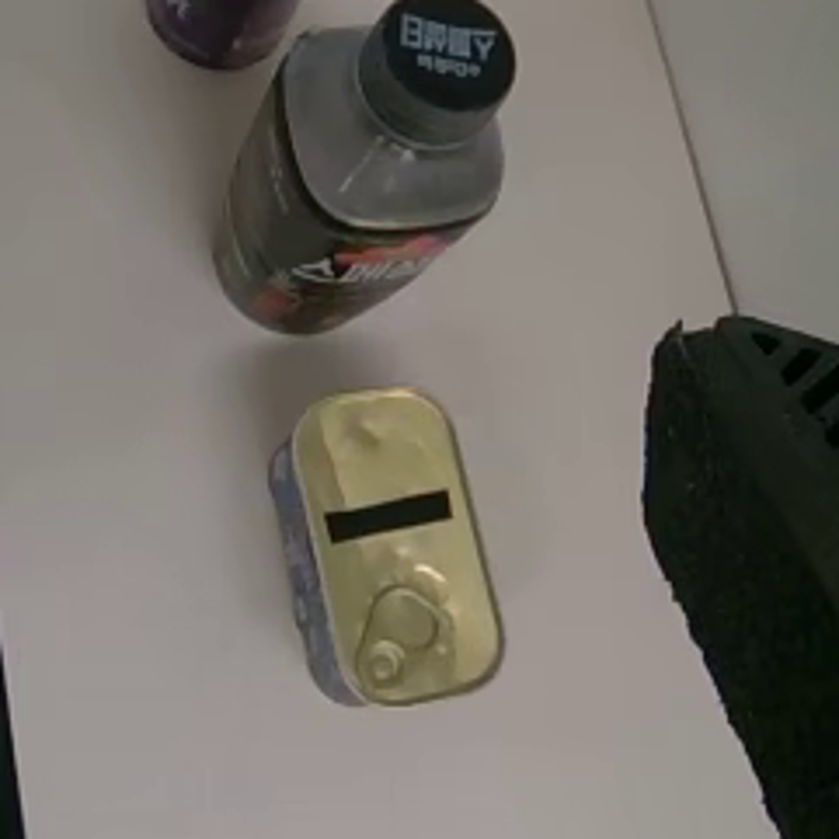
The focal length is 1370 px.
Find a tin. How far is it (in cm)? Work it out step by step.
Position in the image: (391, 548)
Endpoints: (343, 395), (419, 699)
Apparent size = √((419 - 343)² + (699 - 395)²) = 313 px
Real size ≈ 9.8 cm
Distance = focal length · real size / apparent size = 1370 · 9.8 / 313 = 42.9 cm
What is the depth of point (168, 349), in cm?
49.1
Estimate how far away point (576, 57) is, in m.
0.579
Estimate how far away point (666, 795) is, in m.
0.480
